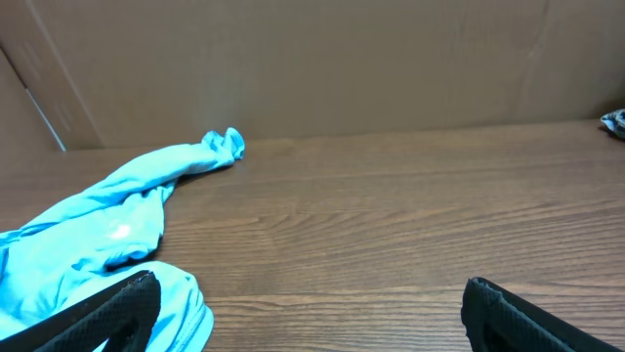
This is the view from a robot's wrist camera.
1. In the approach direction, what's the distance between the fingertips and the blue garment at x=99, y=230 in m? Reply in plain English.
The axial distance from the jaws to the blue garment at x=99, y=230 is 0.234 metres.
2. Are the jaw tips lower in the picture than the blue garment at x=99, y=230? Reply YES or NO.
YES.
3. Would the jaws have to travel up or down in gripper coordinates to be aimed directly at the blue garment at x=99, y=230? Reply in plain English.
In the gripper's own frame, the vertical direction toward the blue garment at x=99, y=230 is down.
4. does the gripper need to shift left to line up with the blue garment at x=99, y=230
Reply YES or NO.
YES.
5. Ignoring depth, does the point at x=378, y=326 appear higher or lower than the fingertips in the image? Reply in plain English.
The point at x=378, y=326 is lower in the image.
